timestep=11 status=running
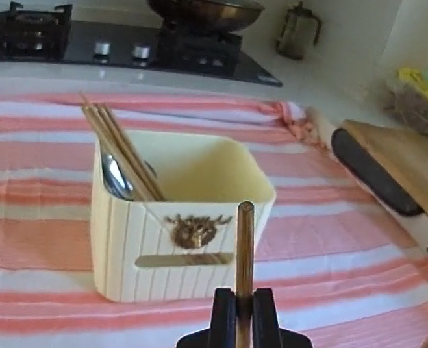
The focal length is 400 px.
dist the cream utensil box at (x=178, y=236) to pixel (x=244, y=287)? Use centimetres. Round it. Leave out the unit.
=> 23
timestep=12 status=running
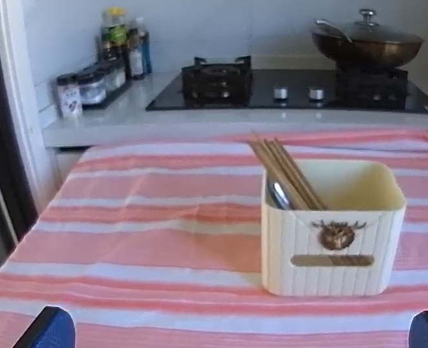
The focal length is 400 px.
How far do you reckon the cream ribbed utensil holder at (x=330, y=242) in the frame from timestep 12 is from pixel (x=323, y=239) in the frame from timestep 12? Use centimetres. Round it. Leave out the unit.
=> 1
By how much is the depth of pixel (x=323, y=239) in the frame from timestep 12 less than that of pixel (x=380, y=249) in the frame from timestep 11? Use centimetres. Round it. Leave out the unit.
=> 12
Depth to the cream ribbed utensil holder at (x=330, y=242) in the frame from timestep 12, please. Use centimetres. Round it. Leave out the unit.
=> 41
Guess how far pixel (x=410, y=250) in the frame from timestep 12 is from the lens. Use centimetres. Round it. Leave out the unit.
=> 51
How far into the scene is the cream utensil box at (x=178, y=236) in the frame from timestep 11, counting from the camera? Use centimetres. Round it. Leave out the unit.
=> 34
